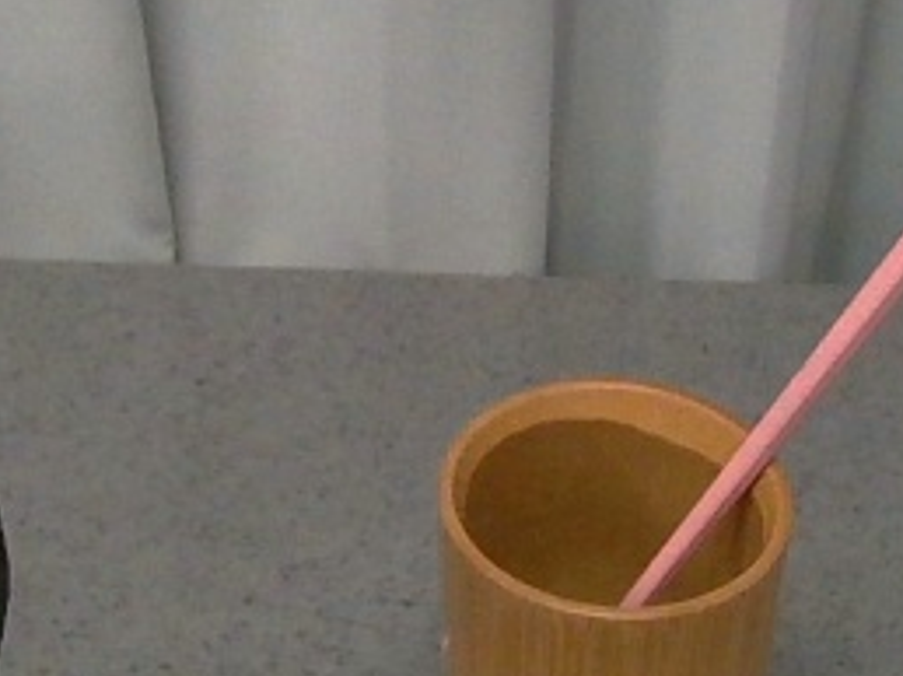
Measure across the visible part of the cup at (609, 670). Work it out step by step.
Real size ≈ 7.6 cm
Edges: (446, 670), (768, 670)
Size in the image = 768 - 446 = 322 px
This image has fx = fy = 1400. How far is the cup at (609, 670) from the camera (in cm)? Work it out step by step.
Distance from the camera = focal length × real size / size in the image = 1400 × 7.6 / 322 = 33.0 cm
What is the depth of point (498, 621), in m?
0.310
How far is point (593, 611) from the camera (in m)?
0.296
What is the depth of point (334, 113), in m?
0.610
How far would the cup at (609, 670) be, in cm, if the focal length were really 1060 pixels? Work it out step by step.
Distance from the camera = focal length × real size / size in the image = 1060 × 7.6 / 322 = 25.0 cm
